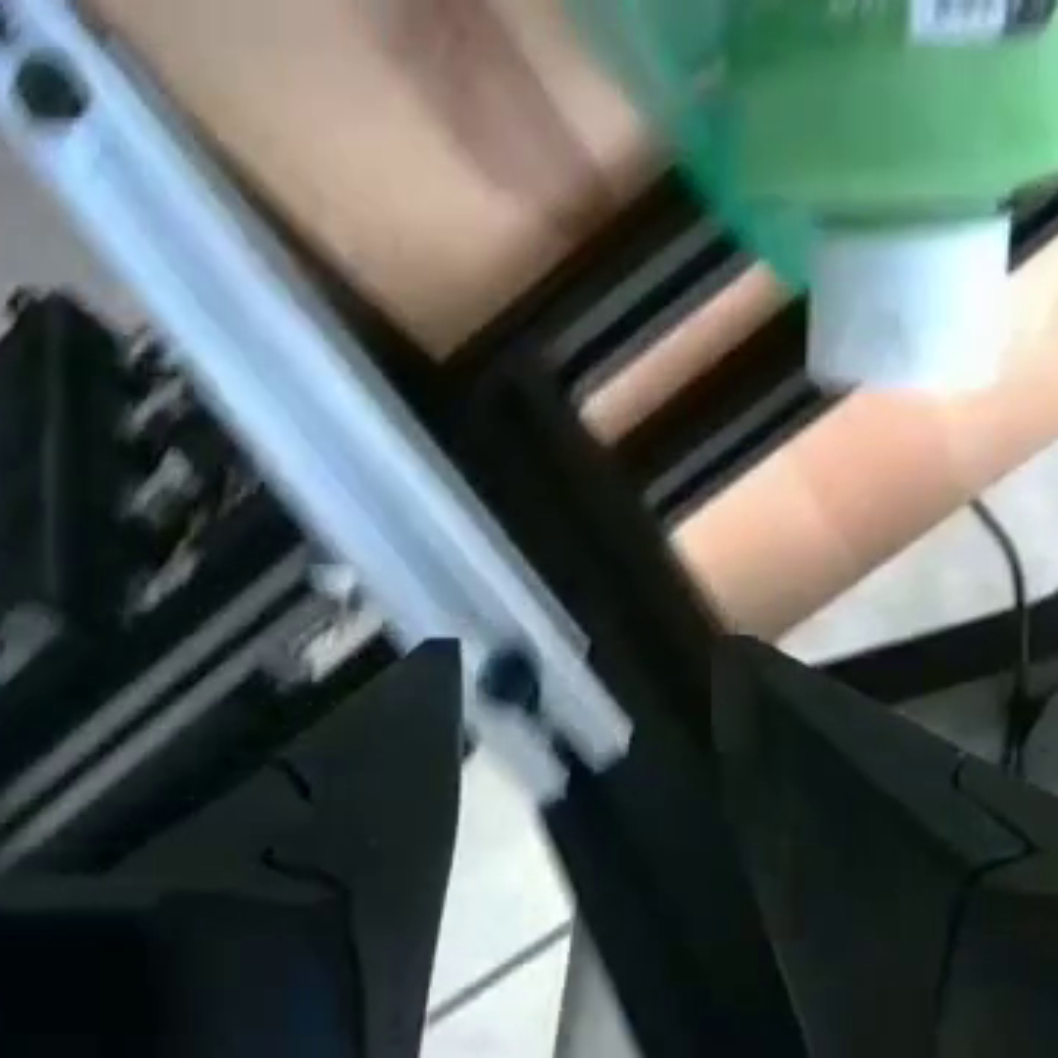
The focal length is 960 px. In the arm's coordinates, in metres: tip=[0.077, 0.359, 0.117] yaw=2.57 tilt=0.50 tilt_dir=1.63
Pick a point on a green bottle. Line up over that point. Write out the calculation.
Green bottle: at (906, 121)
Going straight down, the gripper lands at: (390, 221)
Error right in the image ≈ 0.051 m
Error up in the image ≈ 0.044 m
Image right, in the arm's axes = (cos(yaw), sin(yaw)) = (cos(2.57), sin(2.57)) = (-0.841, 0.541)
Image up, in the arm's axes = (-sin(yaw), cos(yaw)) = (-0.541, -0.841)
Move = error right * image right + error up * image up = 0.051 * (-0.841, 0.541) + 0.044 * (-0.541, -0.841) = (-0.067, -0.009) m
New position = tip + move = (0.077, 0.359) + (-0.067, -0.009) = (0.010, 0.350) m
Length of the move = sqrt((-0.067)^2 + (-0.009)^2) = 0.068 m
Already lined up (within 0.02 m)? 0.068 >= 0.02, so no
